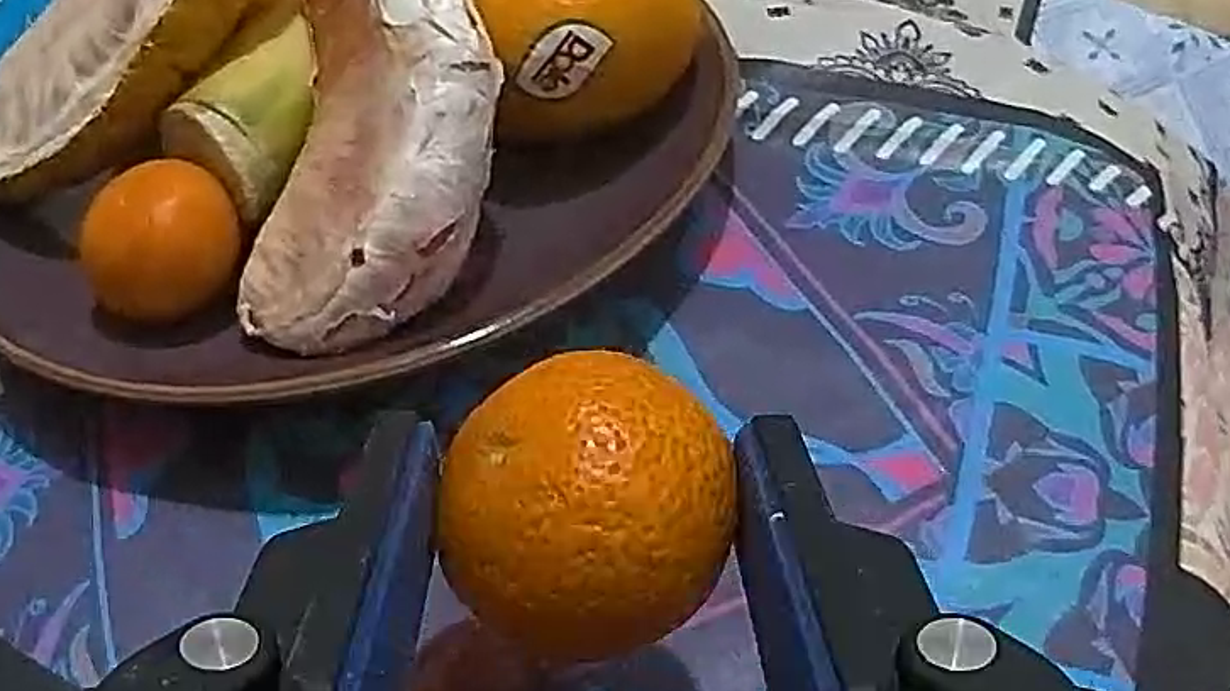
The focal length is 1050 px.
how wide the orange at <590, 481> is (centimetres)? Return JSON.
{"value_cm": 3.3}

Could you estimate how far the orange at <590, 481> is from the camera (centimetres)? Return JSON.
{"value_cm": 10.6}

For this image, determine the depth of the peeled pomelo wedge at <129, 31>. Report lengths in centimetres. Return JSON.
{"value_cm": 20.9}

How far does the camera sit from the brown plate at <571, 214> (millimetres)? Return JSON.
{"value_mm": 218}

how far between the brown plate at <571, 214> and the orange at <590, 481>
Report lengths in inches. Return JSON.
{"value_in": 4.5}

